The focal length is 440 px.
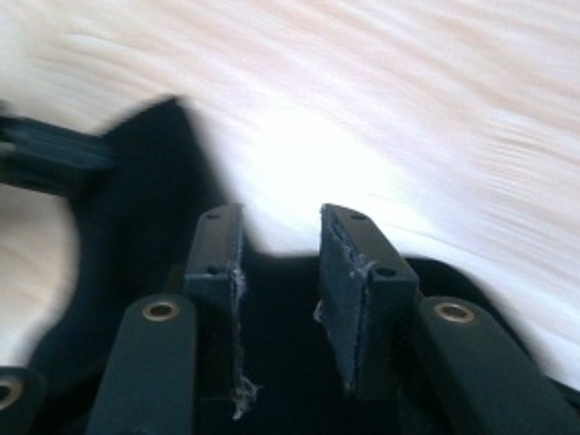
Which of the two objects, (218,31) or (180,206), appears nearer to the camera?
(180,206)

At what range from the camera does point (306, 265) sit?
0.571 ft

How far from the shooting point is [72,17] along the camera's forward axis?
261 millimetres

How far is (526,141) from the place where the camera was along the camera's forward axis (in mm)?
188

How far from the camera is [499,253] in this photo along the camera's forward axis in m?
0.17

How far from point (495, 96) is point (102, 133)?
0.18 meters

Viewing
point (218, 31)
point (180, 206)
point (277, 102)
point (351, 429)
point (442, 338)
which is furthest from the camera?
point (218, 31)

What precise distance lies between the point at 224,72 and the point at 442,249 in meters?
0.14

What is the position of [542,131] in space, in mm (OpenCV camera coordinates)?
(100, -34, 189)

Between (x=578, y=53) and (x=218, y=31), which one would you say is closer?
(x=578, y=53)

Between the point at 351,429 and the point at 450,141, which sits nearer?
the point at 351,429

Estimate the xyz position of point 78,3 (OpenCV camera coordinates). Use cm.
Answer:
(-13.4, -13.6, 26.7)

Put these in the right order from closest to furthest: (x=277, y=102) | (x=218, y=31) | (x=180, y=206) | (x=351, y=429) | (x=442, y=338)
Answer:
(x=442, y=338) < (x=351, y=429) < (x=180, y=206) < (x=277, y=102) < (x=218, y=31)

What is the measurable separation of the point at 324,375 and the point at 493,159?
10.8 cm

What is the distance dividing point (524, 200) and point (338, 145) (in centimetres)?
7.4

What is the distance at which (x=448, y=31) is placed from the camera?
217 mm

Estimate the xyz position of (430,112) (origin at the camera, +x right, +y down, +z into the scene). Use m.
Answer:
(0.060, -0.045, 0.199)

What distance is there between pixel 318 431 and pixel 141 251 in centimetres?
10.0

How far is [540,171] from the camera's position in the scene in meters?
0.18

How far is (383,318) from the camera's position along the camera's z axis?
7.7cm

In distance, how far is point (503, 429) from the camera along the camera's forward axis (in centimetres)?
5.0

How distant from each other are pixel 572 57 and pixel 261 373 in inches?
7.23

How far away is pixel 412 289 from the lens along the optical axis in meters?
0.08
